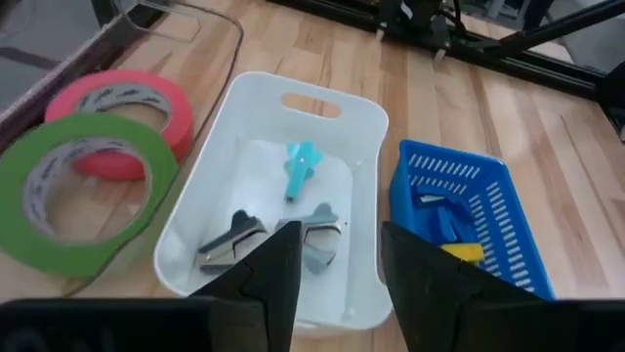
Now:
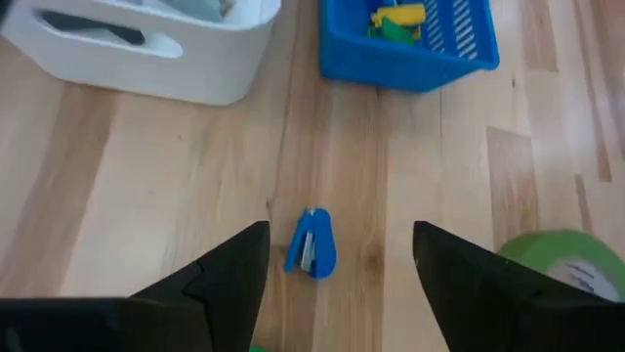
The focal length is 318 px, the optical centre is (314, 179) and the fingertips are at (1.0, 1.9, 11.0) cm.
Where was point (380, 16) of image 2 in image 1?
[445, 252]
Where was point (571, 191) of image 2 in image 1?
out of view
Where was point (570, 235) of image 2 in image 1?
out of view
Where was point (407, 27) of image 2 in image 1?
[469, 262]
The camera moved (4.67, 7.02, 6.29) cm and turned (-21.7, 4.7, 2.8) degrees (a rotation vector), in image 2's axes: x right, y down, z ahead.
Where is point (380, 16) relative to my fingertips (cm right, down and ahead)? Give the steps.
Same point in image 1: (445, 252)
Lens distortion: small
Corrected for the turn = (445, 252) rotated by (21.7, -4.7, -2.8) degrees = (414, 124)
Parallax in y = 124 - 16 = 108 px
Pixels from centre = 124 - 179 = -55 px
Depth = (focal length × move down - pixels from centre × move ahead) / parallax = (318 × 7.02 - (-55) × 6.29) / 108 = (2232.36 - (-345.95)) / 108 = 2578.31 / 108 = 23.9 cm
Right of the camera ≈ 5.0 cm
Down from the camera ≈ -12.4 cm
Offset = (right, down, depth) - fingertips = (5.0, -12.4, 23.9) - (1.0, 1.9, 11.0) = (4.0, -14.3, 12.9) cm
Is that point where the fingertips would close? no
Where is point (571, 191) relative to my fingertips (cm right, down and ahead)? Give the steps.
Same point in image 1: out of view, so can't triangulate
Depth by eye ≈ 26.5 cm
Right of the camera ≈ 21.8 cm
Down from the camera ≈ 1.0 cm
Offset = (right, down, depth) - fingertips = (21.8, 1.0, 26.5) - (1.0, 1.9, 11.0) = (20.8, -0.9, 15.5) cm
Is that point where the fingertips would close? no
